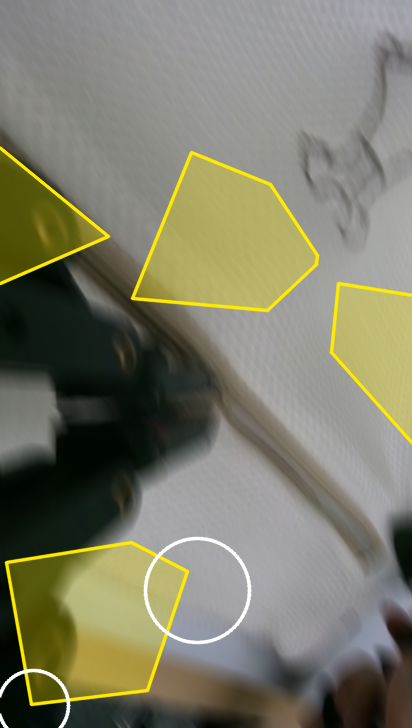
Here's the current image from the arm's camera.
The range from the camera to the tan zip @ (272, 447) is 5.8 inches.
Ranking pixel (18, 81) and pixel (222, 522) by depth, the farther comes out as pixel (222, 522).
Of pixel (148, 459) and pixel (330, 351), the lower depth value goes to pixel (148, 459).
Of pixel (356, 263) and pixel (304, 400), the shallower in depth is pixel (304, 400).
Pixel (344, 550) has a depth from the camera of 7.7 inches.
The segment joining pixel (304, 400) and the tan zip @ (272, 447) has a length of 0.9 inches.
